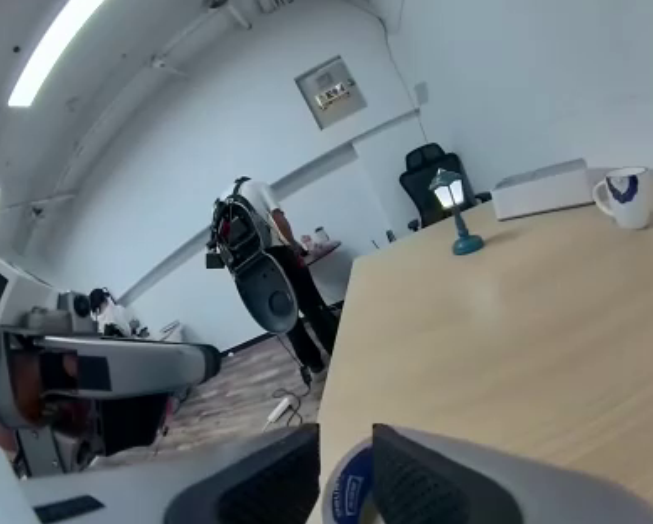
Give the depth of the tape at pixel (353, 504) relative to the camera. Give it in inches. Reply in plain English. The tape at pixel (353, 504) sits 5.1 in from the camera.
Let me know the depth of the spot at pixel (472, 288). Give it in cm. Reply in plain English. In camera coordinates, the spot at pixel (472, 288) has a depth of 37.6 cm.
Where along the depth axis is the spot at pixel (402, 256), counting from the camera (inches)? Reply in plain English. The z-distance from the camera to the spot at pixel (402, 256) is 29.2 in.
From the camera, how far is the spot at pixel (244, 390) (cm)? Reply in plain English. The spot at pixel (244, 390) is at a depth of 200.4 cm.
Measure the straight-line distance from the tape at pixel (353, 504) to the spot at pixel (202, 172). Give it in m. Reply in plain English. The tape at pixel (353, 504) and the spot at pixel (202, 172) sit about 2.888 m from each other.
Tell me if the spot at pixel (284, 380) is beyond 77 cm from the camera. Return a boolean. True
